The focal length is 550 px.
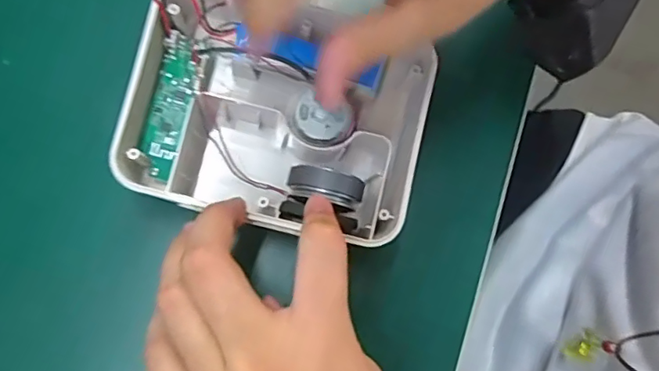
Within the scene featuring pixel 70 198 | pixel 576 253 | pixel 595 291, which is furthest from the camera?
pixel 70 198

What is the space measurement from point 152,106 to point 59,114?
0.917 feet

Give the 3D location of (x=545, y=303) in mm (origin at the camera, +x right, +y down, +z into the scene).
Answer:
(140, 77, 368)

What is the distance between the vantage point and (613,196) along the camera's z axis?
1.232ft

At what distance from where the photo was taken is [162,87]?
0.254 m

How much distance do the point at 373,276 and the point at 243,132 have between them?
94 millimetres

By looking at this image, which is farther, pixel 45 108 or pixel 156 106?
pixel 45 108

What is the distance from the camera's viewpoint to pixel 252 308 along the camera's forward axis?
0.607ft

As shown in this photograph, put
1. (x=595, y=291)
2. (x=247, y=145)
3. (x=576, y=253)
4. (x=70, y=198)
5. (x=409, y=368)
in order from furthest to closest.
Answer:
(x=70, y=198), (x=576, y=253), (x=595, y=291), (x=247, y=145), (x=409, y=368)

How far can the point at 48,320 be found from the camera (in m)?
0.421

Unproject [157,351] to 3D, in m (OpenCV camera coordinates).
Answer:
(-0.062, 0.059, 0.193)

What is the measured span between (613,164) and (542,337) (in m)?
0.132

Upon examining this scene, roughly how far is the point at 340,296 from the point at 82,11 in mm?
412

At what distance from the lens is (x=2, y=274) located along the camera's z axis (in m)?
0.413

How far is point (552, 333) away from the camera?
35.1 cm

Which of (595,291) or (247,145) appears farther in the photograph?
(595,291)

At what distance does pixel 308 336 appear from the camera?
0.616 feet

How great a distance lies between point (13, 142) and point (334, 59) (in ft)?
1.261

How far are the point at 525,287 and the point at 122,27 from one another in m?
0.407

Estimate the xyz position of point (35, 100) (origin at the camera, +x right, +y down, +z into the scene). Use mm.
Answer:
(-264, -76, 472)

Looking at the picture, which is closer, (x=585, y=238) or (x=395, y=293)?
(x=395, y=293)

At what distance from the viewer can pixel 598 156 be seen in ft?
1.329

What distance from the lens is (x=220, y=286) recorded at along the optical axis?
0.181 metres
